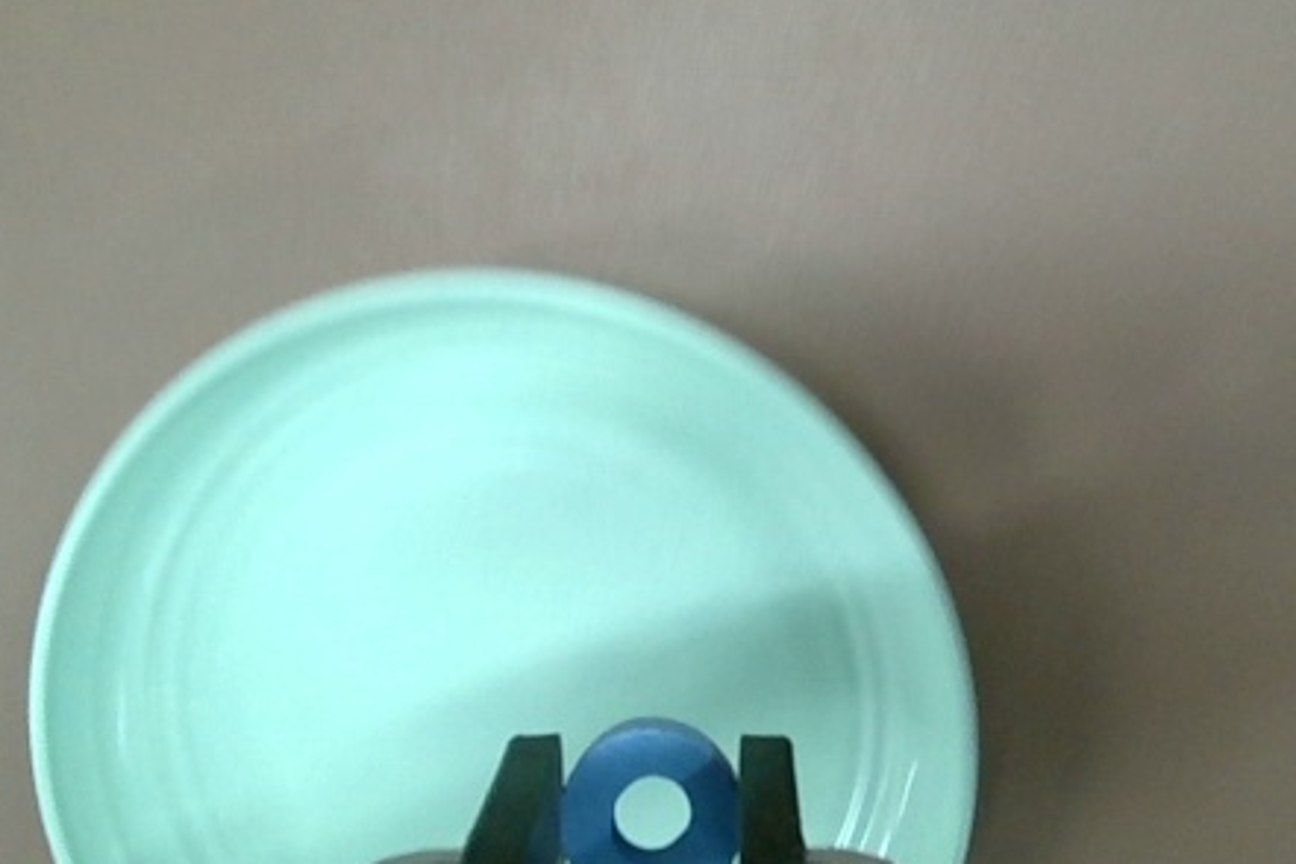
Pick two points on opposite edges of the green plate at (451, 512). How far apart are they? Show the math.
True span ≈ 18.5 cm
Opposite edges: (43, 612), (944, 590)
Span in the image = √((944 - 43)² + (612 - 590)²) = 901 px
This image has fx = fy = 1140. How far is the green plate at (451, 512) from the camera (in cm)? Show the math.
Depth = focal length × true span / span in the image = 1140 × 18.5 / 901 = 23.4 cm
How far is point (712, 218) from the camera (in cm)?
24.4
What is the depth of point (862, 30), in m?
0.239
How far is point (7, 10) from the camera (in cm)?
24.7
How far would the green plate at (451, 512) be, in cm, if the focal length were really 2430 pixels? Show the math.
Depth = focal length × true span / span in the image = 2430 × 18.5 / 901 = 49.9 cm
